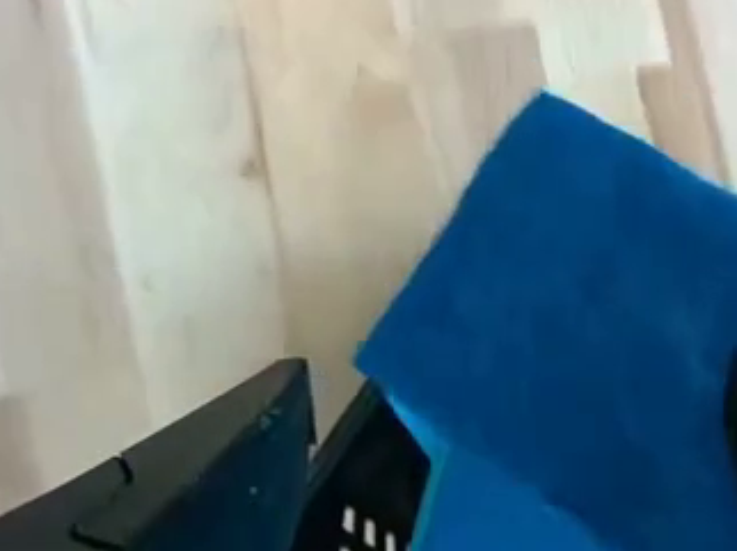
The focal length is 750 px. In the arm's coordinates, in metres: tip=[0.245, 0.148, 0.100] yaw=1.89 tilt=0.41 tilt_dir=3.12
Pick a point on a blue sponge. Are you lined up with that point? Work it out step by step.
Blue sponge: at (710, 392)
Where the gripper would land: (537, 404)
Offset right in the picture ≈ 0.021 m
Offset up in the picture ≈ 0.003 m
Picture right, in the arm's axes = (cos(yaw), sin(yaw)) = (cos(1.89), sin(1.89)) = (-0.314, 0.949)
Picture up, in the arm's axes = (-sin(yaw), cos(yaw)) = (-0.949, -0.314)
Move = offset right × picture right + offset up × picture up = 0.021 × (-0.314, 0.949) + 0.003 × (-0.949, -0.314) = (-0.009, 0.019) m
Target = tip + move = (0.245, 0.148) + (-0.009, 0.019) = (0.236, 0.167) m
Distance to move = √((-0.009)² + 0.019²) = 0.021 m
Lined up (within 0.02 m)? 0.021 ≥ 0.02, so no
